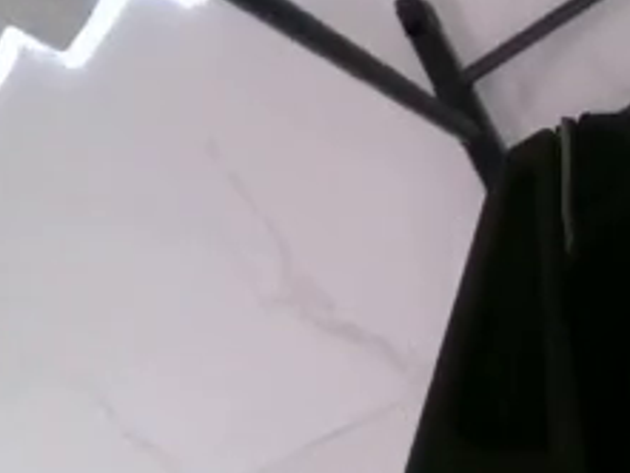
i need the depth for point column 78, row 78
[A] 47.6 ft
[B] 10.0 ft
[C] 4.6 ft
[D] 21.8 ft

[C] 4.6 ft

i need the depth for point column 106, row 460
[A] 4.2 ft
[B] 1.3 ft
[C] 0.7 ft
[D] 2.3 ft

[A] 4.2 ft

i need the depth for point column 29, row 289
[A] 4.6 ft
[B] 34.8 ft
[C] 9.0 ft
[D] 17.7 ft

[A] 4.6 ft

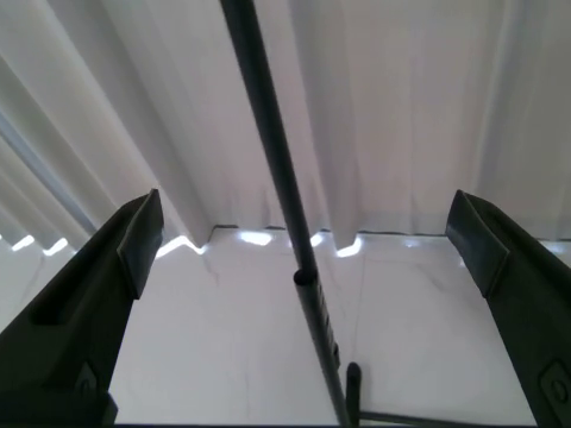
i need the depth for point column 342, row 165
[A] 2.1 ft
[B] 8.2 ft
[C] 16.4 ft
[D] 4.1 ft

[D] 4.1 ft

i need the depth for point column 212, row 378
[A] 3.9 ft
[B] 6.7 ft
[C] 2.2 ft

[A] 3.9 ft

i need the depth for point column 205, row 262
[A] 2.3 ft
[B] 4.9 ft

[B] 4.9 ft

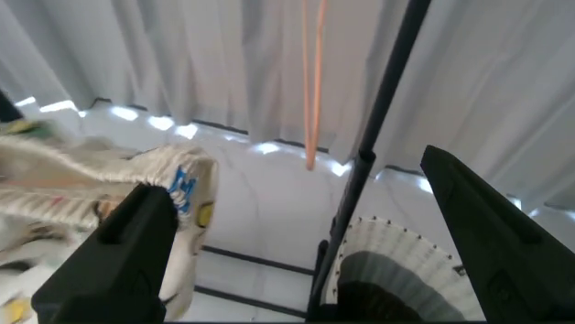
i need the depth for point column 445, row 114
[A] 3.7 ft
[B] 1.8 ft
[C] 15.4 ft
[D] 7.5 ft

[A] 3.7 ft

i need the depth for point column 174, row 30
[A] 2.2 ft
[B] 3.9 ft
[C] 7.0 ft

[B] 3.9 ft

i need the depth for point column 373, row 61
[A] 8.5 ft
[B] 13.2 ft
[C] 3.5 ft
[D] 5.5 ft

[C] 3.5 ft

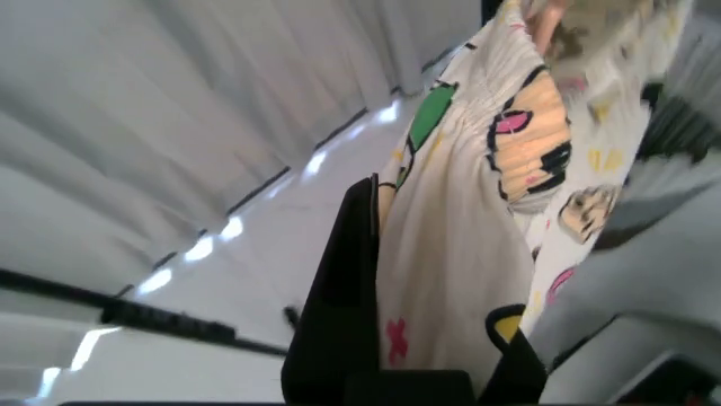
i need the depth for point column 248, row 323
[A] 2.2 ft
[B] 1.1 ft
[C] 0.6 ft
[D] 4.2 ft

[D] 4.2 ft

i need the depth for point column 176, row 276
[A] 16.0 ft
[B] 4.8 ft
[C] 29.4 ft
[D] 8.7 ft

[B] 4.8 ft

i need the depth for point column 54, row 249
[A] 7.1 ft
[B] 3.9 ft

[B] 3.9 ft

